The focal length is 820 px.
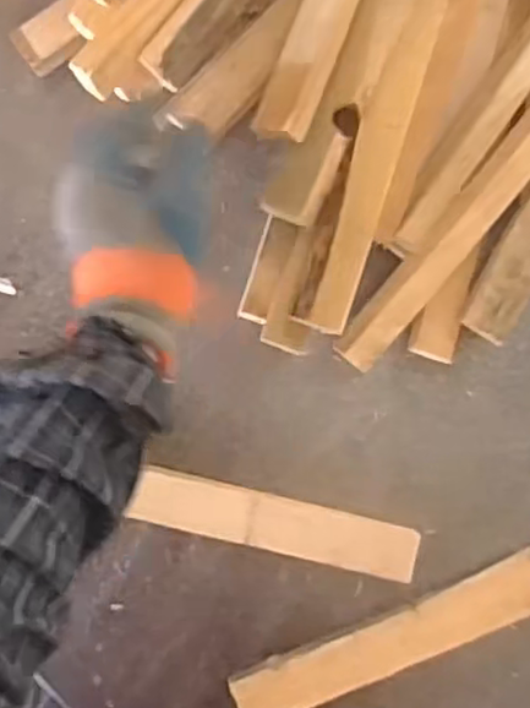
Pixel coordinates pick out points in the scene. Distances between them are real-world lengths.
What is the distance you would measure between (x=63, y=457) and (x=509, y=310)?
328mm

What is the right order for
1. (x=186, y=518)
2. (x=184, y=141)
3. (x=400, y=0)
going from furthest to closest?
(x=186, y=518) > (x=400, y=0) > (x=184, y=141)

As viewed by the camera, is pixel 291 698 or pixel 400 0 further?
pixel 291 698

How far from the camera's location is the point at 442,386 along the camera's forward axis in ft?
1.988

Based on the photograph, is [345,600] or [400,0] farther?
[345,600]

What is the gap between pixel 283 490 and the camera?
1.945ft

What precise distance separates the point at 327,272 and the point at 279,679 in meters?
0.272

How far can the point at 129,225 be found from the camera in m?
0.445

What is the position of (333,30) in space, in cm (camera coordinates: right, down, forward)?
(4.5, -21.1, 51.2)

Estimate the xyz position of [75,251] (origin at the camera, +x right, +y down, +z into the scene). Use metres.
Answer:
(-0.107, -0.059, 0.458)

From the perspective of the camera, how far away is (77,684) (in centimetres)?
59.0

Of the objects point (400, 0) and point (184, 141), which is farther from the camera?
point (400, 0)

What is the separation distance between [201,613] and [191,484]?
0.308 feet

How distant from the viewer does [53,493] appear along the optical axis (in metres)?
0.413

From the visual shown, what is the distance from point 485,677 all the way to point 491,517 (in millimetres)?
109

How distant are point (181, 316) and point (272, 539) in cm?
19.5

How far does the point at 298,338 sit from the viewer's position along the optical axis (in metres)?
0.540

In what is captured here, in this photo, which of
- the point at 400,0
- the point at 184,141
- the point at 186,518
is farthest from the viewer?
the point at 186,518

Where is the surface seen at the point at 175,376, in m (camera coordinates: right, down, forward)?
(-0.063, 0.014, 0.578)

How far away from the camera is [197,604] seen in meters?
0.599

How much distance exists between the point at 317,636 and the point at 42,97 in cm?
42.3

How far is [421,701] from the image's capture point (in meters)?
0.613

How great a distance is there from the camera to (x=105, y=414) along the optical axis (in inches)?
16.83
